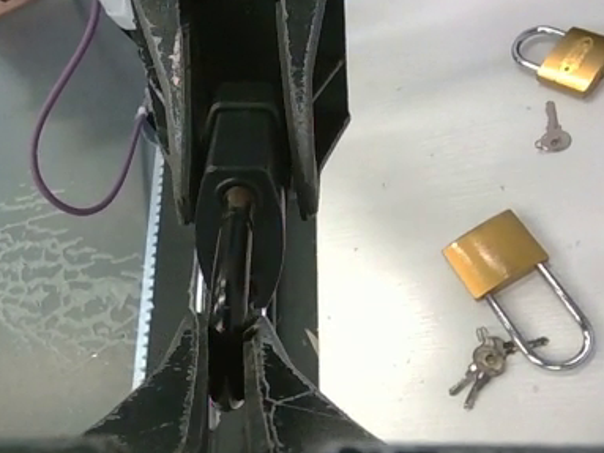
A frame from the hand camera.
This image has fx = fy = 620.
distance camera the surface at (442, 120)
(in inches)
20.6 inches
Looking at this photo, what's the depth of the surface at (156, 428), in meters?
0.079 meters
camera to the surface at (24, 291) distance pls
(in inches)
24.4 inches
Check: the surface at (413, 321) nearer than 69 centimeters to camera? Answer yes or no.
yes
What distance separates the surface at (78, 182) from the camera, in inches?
25.7 inches
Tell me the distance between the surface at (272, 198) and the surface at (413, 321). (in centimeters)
31.6 centimeters
